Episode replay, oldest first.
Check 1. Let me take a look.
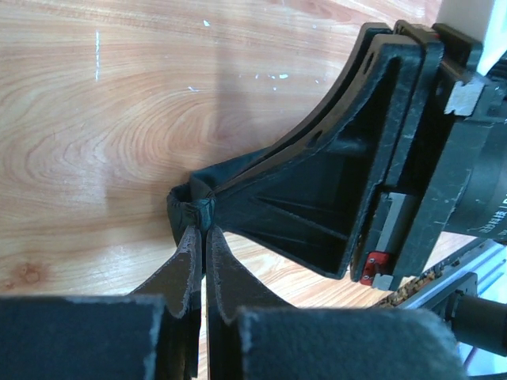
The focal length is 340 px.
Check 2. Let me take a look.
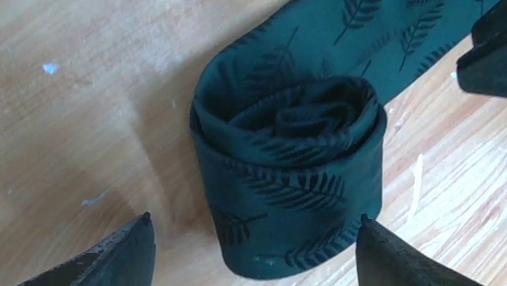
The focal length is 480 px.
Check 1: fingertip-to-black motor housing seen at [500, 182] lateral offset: 0.102 meters to the right
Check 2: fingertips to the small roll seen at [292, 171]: 0.028 meters
